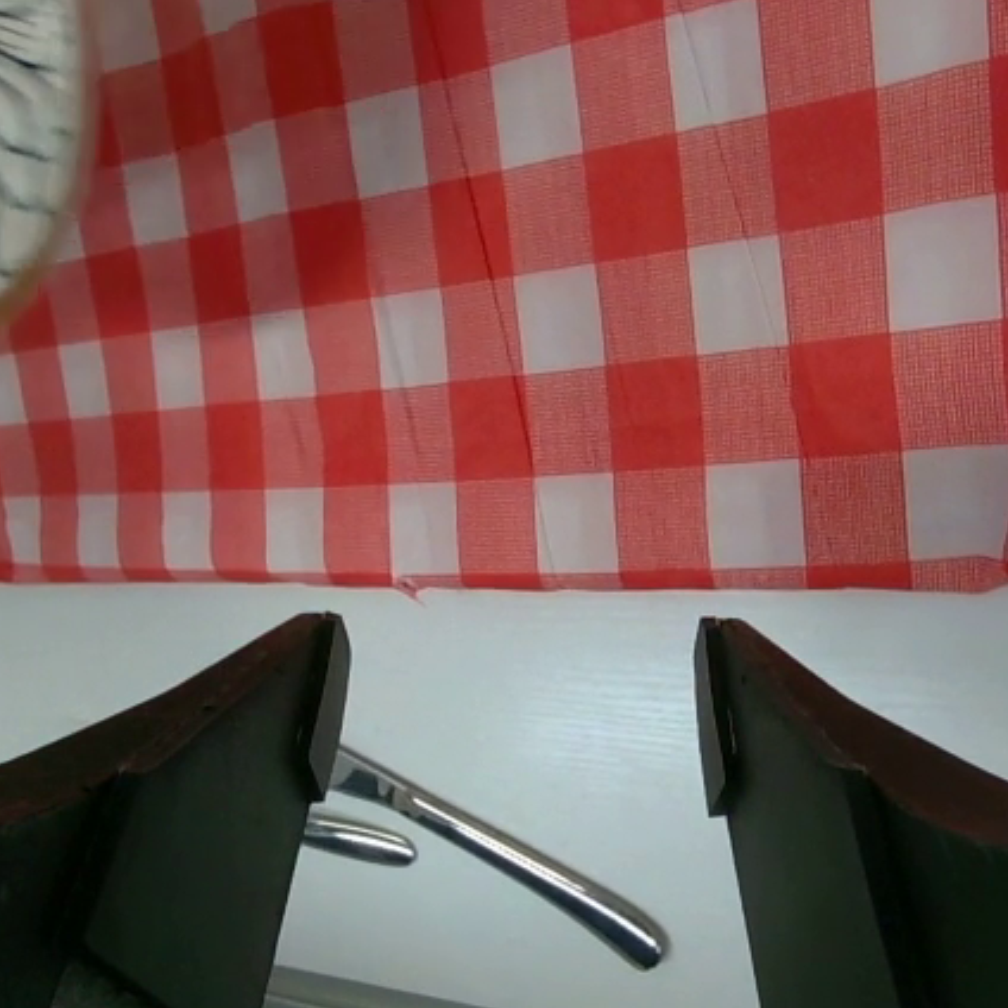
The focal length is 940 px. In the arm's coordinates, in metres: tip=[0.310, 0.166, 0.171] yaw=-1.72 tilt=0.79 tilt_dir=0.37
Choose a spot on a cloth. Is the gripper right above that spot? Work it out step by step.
Cloth: pixel (493, 269)
Spot straight below the gripper: (758, 496)
Error right in the picture ≈ -0.089 m
Error up in the picture ≈ 0.067 m
Picture right, in the arm's axes = (cos(yaw), sin(yaw)) = (cos(-1.72), sin(-1.72)) = (-0.149, -0.989)
Picture up, in the arm's axes = (-sin(yaw), cos(yaw)) = (0.989, -0.149)
Move = error right · picture right + error up · picture up = -0.089 · (-0.149, -0.989) + 0.067 · (0.989, -0.149) = (0.080, 0.078) m
Goal = tip + move = (0.310, 0.166) + (0.080, 0.078) = (0.390, 0.244) m
Length of the move = √(0.080² + 0.078²) = 0.112 m
Lined up (within 0.02 m)? 0.112 ≥ 0.02, so no
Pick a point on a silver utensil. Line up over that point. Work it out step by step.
Silver utensil: pixel (605, 911)
Spot straight below the gripper: (758, 496)
Error right in the picture ≈ -0.053 m
Error up in the picture ≈ -0.162 m
Picture right, in the arm's axes = (cos(yaw), sin(yaw)) = (cos(-1.72), sin(-1.72)) = (-0.149, -0.989)
Picture up, in the arm's axes = (-sin(yaw), cos(yaw)) = (0.989, -0.149)
Move = error right · picture right + error up · picture up = -0.053 · (-0.149, -0.989) + (-0.162) · (0.989, -0.149) = (-0.152, 0.077) m
Goal = tip + move = (0.310, 0.166) + (-0.152, 0.077) = (0.158, 0.243) m
Length of the move = √((-0.152)² + 0.077²) = 0.170 m
Lined up before the move (within 0.02 m)? 0.170 ≥ 0.02, so no
